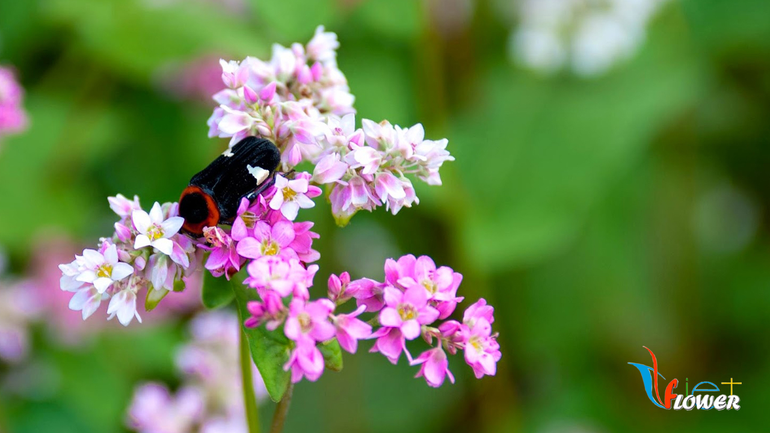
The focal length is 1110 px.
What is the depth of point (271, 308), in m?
0.133
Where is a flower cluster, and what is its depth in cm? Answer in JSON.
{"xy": [284, 243], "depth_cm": 13.8}
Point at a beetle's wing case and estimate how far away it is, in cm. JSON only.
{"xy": [236, 173], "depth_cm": 14.2}
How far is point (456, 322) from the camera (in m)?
0.138
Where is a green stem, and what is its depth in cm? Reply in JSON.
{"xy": [248, 385], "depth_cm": 14.8}
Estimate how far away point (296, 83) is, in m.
0.159
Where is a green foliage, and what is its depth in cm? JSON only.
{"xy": [264, 347], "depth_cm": 14.1}
